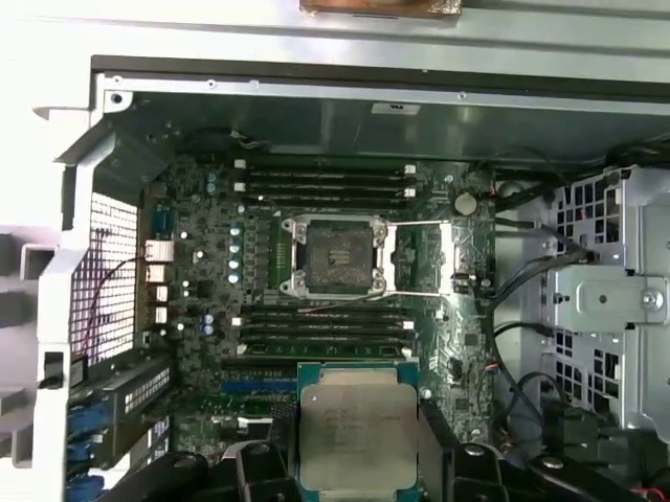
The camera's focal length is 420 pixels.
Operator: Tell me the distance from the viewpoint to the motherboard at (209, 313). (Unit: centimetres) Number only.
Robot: 36.5
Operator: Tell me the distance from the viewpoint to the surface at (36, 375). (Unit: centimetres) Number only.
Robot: 36.9
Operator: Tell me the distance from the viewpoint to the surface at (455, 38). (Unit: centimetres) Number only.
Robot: 40.9
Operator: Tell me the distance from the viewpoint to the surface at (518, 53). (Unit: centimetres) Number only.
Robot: 41.2
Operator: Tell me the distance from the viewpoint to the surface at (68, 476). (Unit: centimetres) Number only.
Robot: 23.6
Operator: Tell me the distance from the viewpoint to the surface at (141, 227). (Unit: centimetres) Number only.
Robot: 33.5
